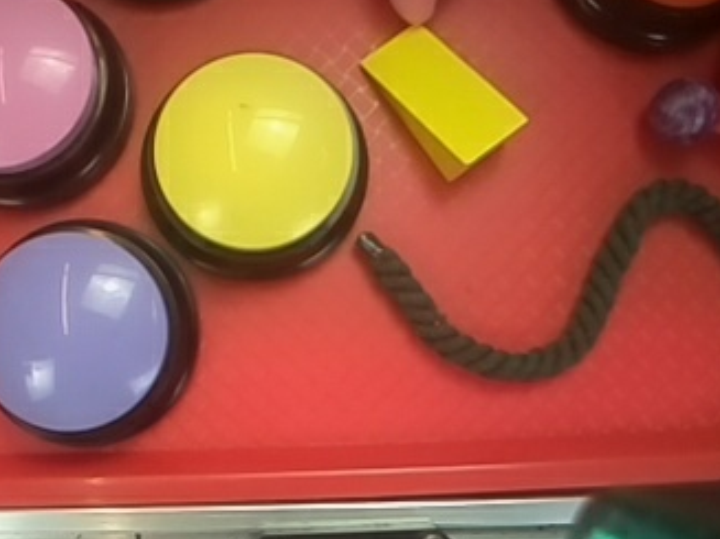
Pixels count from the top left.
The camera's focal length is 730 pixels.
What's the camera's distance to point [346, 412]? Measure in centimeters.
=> ~28.5 cm.
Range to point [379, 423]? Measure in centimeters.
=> ~28.6 cm.
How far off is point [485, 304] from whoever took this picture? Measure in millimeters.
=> ~293 mm.
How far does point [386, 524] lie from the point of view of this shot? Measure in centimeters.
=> ~27.2 cm.
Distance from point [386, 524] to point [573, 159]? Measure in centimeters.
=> ~16.3 cm.
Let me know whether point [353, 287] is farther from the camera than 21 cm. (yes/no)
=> Yes.
